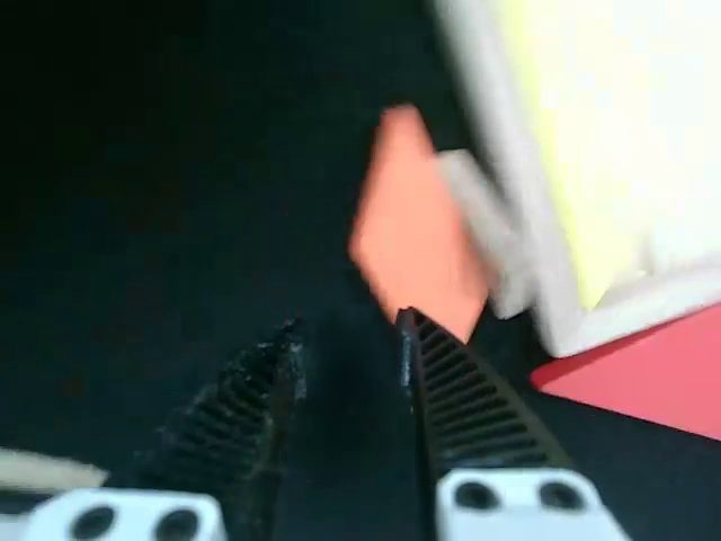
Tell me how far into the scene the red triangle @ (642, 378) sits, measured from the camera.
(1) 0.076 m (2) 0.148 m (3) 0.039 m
(2)
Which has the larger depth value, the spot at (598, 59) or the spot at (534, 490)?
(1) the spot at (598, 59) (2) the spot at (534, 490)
(1)
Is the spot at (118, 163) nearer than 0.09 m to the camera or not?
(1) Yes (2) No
(2)
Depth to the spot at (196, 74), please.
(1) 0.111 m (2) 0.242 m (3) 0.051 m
(1)
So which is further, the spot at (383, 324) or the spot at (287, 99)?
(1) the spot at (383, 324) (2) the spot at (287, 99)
(1)
